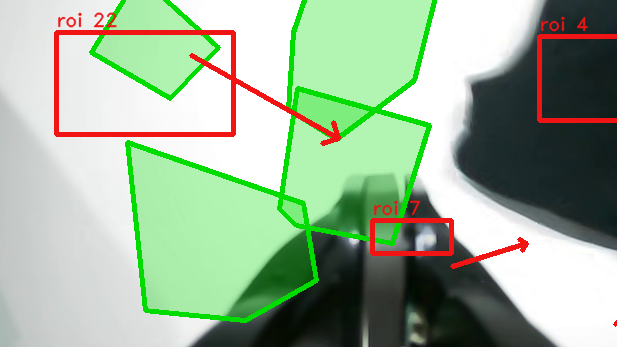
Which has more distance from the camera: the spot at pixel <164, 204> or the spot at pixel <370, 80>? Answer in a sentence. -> Seen from the camera, of the spot at pixel <370, 80> and the spot at pixel <164, 204> the further one is the spot at pixel <164, 204>.
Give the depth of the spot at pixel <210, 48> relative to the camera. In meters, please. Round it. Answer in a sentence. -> From the lens, the spot at pixel <210, 48> is about 0.42 m away.
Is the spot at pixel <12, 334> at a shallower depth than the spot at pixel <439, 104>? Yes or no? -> No
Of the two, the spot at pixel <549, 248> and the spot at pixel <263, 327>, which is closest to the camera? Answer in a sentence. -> Of the spot at pixel <549, 248> and the spot at pixel <263, 327>, the camera is closer to the spot at pixel <263, 327>.
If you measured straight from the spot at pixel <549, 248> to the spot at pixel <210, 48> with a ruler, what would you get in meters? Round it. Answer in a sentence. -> The vector from the spot at pixel <549, 248> to the spot at pixel <210, 48> has a length of 0.31 m.
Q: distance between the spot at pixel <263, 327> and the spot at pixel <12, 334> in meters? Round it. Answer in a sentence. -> Measured point to point, the spot at pixel <263, 327> and the spot at pixel <12, 334> are 0.49 m apart.
